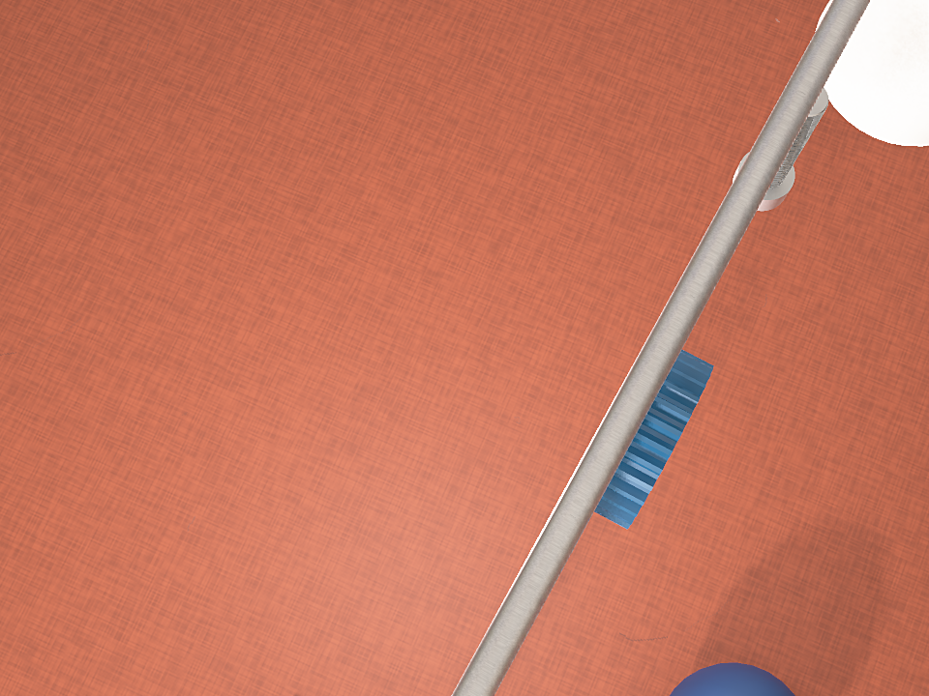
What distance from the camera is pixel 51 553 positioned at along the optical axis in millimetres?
771

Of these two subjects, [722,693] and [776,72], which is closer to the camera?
[722,693]

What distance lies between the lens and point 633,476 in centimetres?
37.2

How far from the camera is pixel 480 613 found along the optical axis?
0.765 meters

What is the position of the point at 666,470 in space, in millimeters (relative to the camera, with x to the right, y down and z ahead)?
(107, 65, 786)

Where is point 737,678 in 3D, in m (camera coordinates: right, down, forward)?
(0.129, 0.156, 0.700)

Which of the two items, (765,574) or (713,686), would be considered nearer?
(713,686)

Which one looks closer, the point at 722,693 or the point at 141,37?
the point at 722,693

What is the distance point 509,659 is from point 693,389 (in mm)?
85

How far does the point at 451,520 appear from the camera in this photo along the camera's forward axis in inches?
30.62

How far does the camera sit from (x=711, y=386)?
0.799 m

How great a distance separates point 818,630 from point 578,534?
45.5 centimetres

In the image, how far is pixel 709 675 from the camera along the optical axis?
2.318ft

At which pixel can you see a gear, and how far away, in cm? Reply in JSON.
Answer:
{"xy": [655, 440], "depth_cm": 37.0}

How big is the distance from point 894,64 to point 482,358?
34.2 centimetres

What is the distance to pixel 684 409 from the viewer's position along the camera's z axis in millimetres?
373

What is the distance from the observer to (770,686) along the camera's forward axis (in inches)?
27.51

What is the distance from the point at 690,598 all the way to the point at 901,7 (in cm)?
37.7
